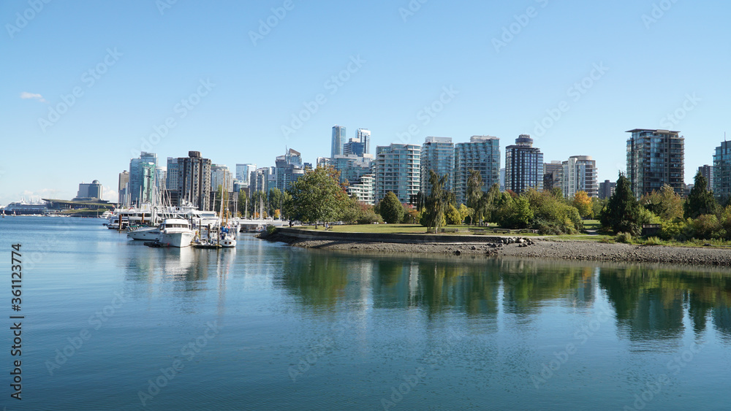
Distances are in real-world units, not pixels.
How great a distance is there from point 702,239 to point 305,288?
4933 cm

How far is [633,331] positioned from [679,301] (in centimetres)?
954

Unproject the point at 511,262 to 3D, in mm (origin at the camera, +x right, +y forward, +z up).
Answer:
(15580, 53656, -6091)

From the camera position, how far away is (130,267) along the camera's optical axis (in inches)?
1756

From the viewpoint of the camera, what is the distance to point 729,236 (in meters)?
56.8

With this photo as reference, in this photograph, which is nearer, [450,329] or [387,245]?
[450,329]

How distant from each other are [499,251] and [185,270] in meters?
35.8

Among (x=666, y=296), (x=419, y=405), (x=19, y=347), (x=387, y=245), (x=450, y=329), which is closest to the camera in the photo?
(x=419, y=405)

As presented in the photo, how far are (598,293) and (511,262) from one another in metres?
20.0

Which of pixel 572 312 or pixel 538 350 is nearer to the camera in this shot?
pixel 538 350

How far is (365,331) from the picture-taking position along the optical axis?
2236 cm

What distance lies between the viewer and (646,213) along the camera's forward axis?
66.2 m

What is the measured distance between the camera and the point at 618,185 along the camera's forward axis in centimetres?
6575

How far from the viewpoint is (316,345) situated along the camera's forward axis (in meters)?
19.9

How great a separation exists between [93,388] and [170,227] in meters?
63.0

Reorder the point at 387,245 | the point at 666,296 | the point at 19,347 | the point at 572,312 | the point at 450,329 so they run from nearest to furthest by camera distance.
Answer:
the point at 19,347 < the point at 450,329 < the point at 572,312 < the point at 666,296 < the point at 387,245

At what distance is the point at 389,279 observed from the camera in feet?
129

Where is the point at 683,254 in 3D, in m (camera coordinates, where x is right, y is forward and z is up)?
(33.62, 53.16, -5.18)

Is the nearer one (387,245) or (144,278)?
(144,278)

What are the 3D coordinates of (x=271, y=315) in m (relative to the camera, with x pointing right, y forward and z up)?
(-4.71, 25.20, -5.54)

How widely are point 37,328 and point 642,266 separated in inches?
1993

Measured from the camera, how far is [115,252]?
5969cm

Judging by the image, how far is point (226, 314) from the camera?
25359 millimetres
